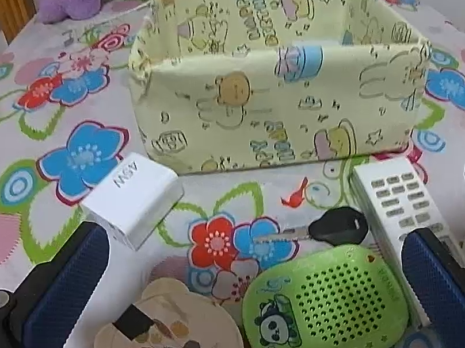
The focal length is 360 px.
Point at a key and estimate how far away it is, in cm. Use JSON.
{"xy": [336, 226], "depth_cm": 22.1}
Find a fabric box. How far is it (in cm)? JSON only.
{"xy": [278, 80], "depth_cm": 20.6}
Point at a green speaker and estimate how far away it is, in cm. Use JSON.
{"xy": [327, 312], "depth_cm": 17.2}
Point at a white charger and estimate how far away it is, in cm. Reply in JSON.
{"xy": [137, 203], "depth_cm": 21.3}
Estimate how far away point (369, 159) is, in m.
0.271
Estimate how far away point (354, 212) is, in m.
0.228
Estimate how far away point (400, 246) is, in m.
0.189
